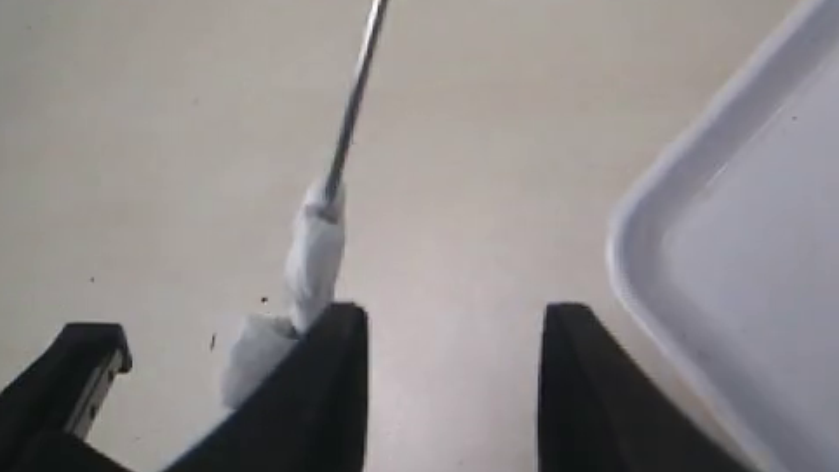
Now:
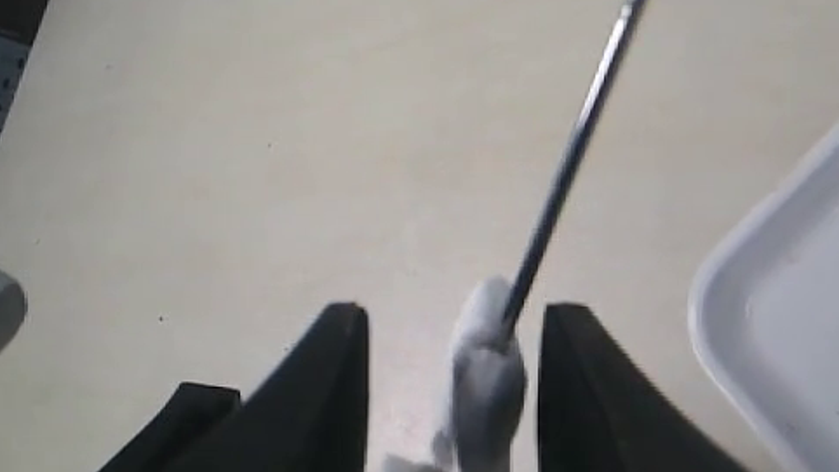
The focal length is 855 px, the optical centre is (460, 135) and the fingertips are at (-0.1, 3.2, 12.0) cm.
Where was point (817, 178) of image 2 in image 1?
[727, 115]
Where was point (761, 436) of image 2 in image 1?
[677, 365]
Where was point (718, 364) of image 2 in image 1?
[634, 297]
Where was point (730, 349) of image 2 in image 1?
[646, 282]
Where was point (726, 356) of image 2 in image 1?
[643, 289]
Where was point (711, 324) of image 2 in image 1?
[628, 259]
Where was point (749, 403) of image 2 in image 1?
[665, 334]
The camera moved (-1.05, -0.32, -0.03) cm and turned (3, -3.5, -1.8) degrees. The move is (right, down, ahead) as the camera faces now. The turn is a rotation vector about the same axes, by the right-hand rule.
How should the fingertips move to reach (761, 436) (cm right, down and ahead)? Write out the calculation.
In image 1: (677, 365)
Lens distortion: small
Without the rotation = (677, 365) rotated by (-3, 3.5, 1.8) degrees = (729, 426)
Disparity in x = 729 - 761 = -32 px
Pixels from centre = 729 - 460 = 269 px
Depth = (focal length * move right - pixels from centre * move ahead) / disparity = (855 * (-1.05) - 269 * (-0.03)) / (-32) = (-897.75 - (-8.07)) / (-32) = -889.68 / (-32) = 27.8 cm
Right of the camera = (x - centre x) * depth / focal length = (761 - 460) * 27.8 / 855 = 9.8 cm
Down from the camera = (y - centre y) * depth / focal length = (436 - 135) * 27.8 / 855 = 9.8 cm
Offset = (right, down, depth) - fingertips = (9.8, 9.8, 27.8) - (-0.1, 3.2, 12.0) = (9.9, 6.6, 15.8) cm
Would the fingertips close on that exact spot? no
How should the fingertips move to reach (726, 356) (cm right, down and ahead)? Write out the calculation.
In image 1: (643, 289)
Lens distortion: small
Without the rotation = (643, 289) rotated by (-3, 3.5, 1.8) degrees = (695, 345)
Disparity in x = 695 - 726 = -31 px
Pixels from centre = 695 - 460 = 235 px
Depth = (focal length * move right - pixels from centre * move ahead) / disparity = (855 * (-1.05) - 235 * (-0.03)) / (-31) = (-897.75 - (-7.05)) / (-31) = -890.7 / (-31) = 28.7 cm
Right of the camera = (x - centre x) * depth / focal length = (726 - 460) * 28.7 / 855 = 8.9 cm
Down from the camera = (y - centre y) * depth / focal length = (356 - 135) * 28.7 / 855 = 7.4 cm
Offset = (right, down, depth) - fingertips = (8.9, 7.4, 28.7) - (-0.1, 3.2, 12.0) = (9.0, 4.2, 16.7) cm
Would the fingertips close on that exact spot? no
